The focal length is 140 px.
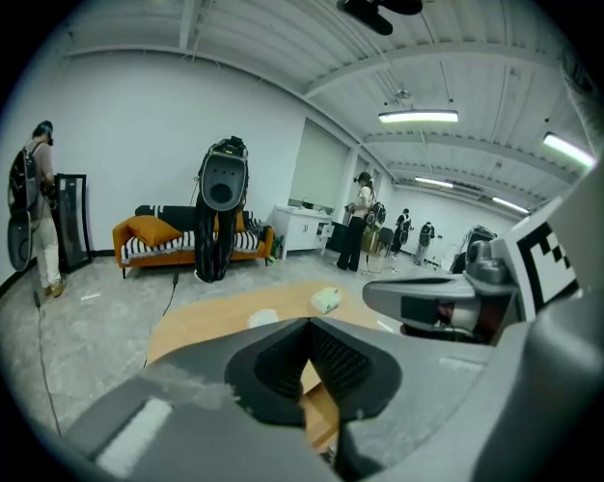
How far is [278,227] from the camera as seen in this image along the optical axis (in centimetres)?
227.6

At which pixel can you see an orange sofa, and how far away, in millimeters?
(190, 240), 1262 millimeters

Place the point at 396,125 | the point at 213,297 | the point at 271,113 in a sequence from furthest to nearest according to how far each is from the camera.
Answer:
the point at 396,125, the point at 271,113, the point at 213,297

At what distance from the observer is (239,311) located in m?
0.535

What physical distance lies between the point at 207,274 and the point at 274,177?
5.498 feet

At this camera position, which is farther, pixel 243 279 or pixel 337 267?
pixel 337 267

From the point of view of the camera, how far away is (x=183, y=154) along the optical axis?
1.349 meters

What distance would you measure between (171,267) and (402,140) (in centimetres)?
427.1

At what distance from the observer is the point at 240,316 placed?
51.2 cm

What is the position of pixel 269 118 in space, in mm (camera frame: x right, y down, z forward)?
(-487, -1844, 1787)

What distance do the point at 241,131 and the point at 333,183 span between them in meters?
2.204

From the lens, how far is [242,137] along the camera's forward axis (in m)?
1.690

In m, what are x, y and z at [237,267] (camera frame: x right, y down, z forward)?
(-0.792, 0.327, 1.706)

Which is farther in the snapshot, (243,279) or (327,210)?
(327,210)

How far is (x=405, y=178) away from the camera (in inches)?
165.38

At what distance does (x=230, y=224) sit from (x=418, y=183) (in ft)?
18.465

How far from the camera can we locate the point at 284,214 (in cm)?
215.6

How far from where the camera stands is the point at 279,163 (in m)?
2.143
